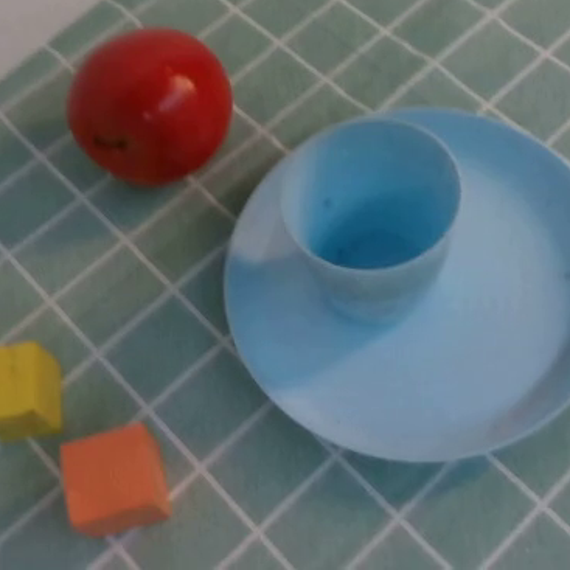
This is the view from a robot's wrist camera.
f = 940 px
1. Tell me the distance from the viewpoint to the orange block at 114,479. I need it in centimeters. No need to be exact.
About 40cm.
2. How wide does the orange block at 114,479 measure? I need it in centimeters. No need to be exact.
The orange block at 114,479: about 4cm.
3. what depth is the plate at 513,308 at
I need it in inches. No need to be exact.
Maybe 18in.
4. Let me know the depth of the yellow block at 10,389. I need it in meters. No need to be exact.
It's roughly 0.42m from the lens.
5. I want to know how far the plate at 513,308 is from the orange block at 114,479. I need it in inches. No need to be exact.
About 8in apart.
